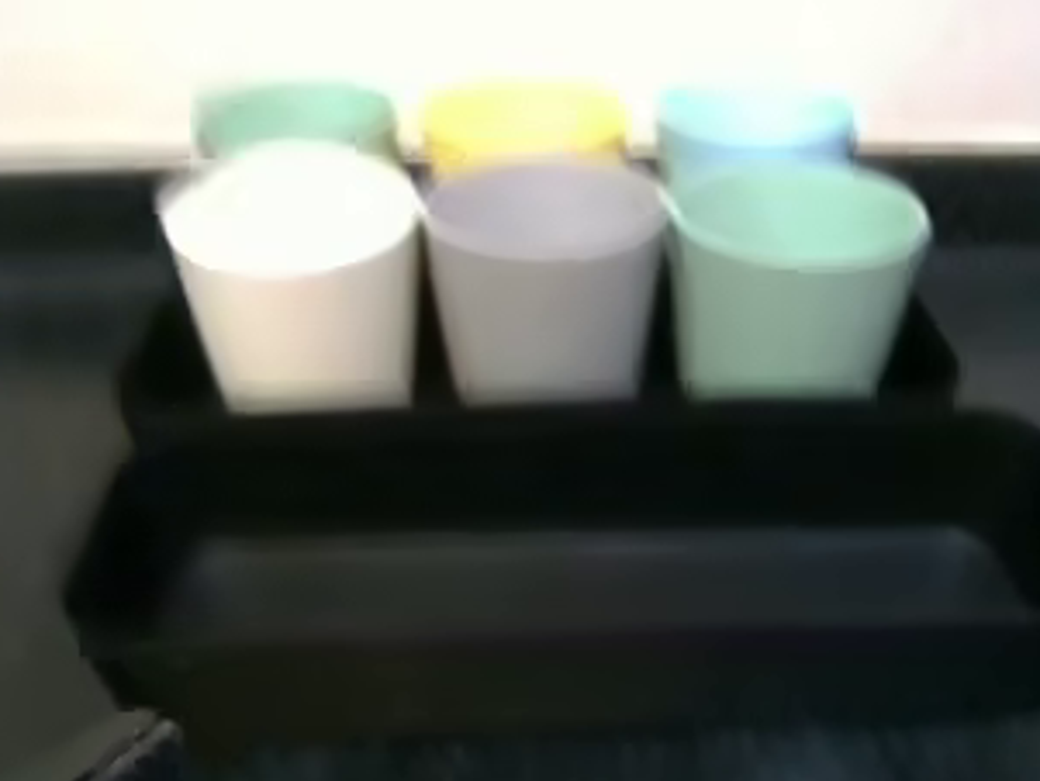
Suppose the yellow cup seen at (513, 119) is moved to where the white cup seen at (288, 222) now sits. Which way does it go in the image, left or right? Left
One person says the white cup seen at (288, 222) is left of the yellow cup seen at (513, 119) in the camera view; another says right. Which word did the correct person use: left or right? Left
